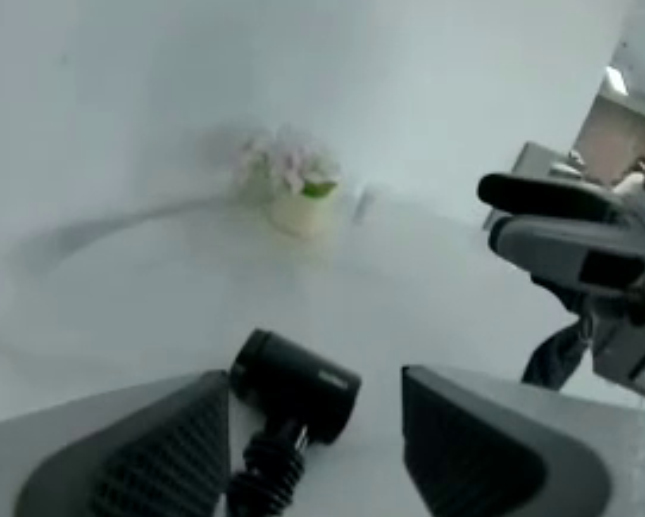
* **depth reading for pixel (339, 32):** 58.0 centimeters
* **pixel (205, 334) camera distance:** 43.2 centimeters
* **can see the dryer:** yes
